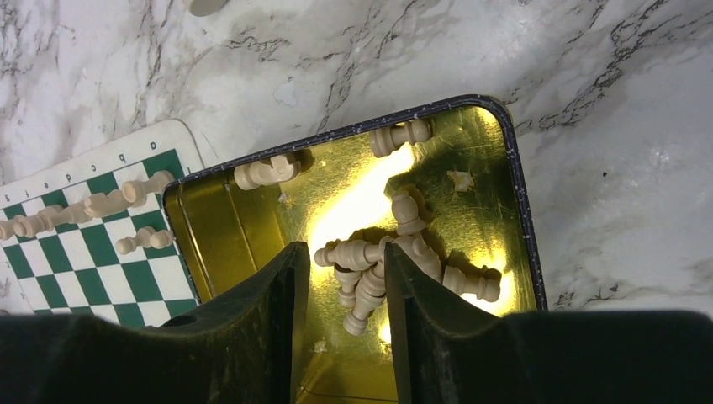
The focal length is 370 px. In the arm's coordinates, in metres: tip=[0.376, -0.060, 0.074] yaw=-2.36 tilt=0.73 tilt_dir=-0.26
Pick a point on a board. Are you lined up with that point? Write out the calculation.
Board: pixel (132, 288)
Spot straight below the gripper: (390, 214)
Offset right in the image ≈ -0.233 m
Offset up in the image ≈ -0.093 m
Image right, in the arm's axes = (cos(yaw), sin(yaw)) = (cos(-2.36), sin(-2.36)) = (-0.710, -0.704)
Image up, in the arm's axes = (-sin(yaw), cos(yaw)) = (0.704, -0.710)
Move = offset right × image right + offset up × image up = -0.233 × (-0.710, -0.704) + (-0.093) × (0.704, -0.710) = (0.100, 0.230) m
New position = tip + move = (0.376, -0.060) + (0.100, 0.230) = (0.476, 0.170) m
Distance to move = √(0.100² + 0.230²) = 0.251 m
Lined up (within 0.02 m)? 0.251 ≥ 0.02, so no
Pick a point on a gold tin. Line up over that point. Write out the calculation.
Gold tin: pixel (234, 225)
Spot straight below the gripper: (390, 214)
Offset right in the image ≈ -0.099 m
Offset up in the image ≈ -0.015 m
Image right, in the arm's axes = (cos(yaw), sin(yaw)) = (cos(-2.36), sin(-2.36)) = (-0.710, -0.704)
Image up, in the arm's axes = (-sin(yaw), cos(yaw)) = (0.704, -0.710)
Move = offset right × image right + offset up × image up = -0.099 × (-0.710, -0.704) + (-0.015) × (0.704, -0.710) = (0.060, 0.080) m
New position = tip + move = (0.376, -0.060) + (0.060, 0.080) = (0.436, 0.020) m
Distance to move = √(0.060² + 0.080²) = 0.100 m
Lined up to begin with (within 0.02 m)? 0.100 ≥ 0.02, so no
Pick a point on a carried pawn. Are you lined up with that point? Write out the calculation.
Carried pawn: pixel (387, 138)
Spot straight below the gripper: (390, 214)
Offset right in the image ≈ 0.003 m
Offset up in the image ≈ 0.042 m
Image right, in the arm's axes = (cos(yaw), sin(yaw)) = (cos(-2.36), sin(-2.36)) = (-0.710, -0.704)
Image up, in the arm's axes = (-sin(yaw), cos(yaw)) = (0.704, -0.710)
Move = offset right × image right + offset up × image up = 0.003 × (-0.710, -0.704) + 0.042 × (0.704, -0.710) = (0.027, -0.032) m
New position = tip + move = (0.376, -0.060) + (0.027, -0.032) = (0.403, -0.092) m
Distance to move = √(0.027² + (-0.032)²) = 0.042 m
Lined up (within 0.02 m)? 0.042 ≥ 0.02, so no
